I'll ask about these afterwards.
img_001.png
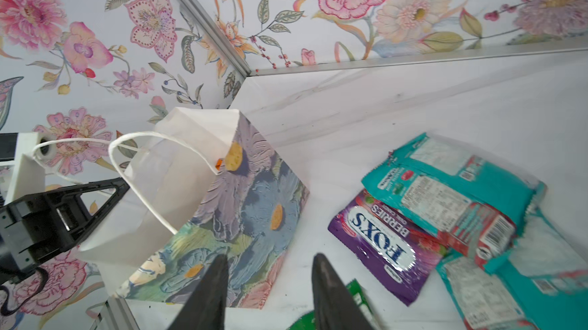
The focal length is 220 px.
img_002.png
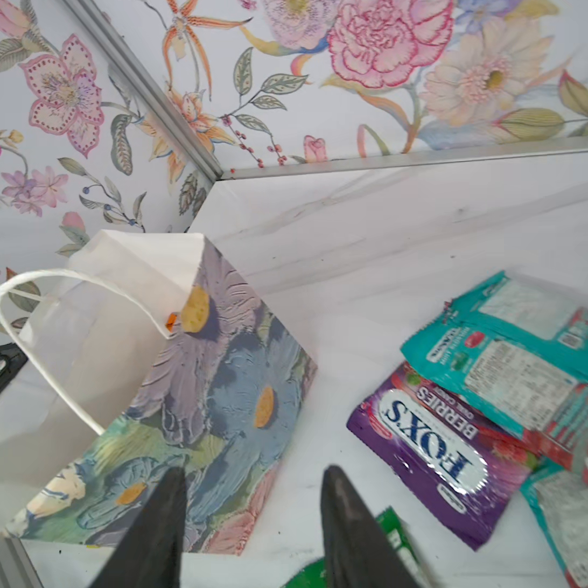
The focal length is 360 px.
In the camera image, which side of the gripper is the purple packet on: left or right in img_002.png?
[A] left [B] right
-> B
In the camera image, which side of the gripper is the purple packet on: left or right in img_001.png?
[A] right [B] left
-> A
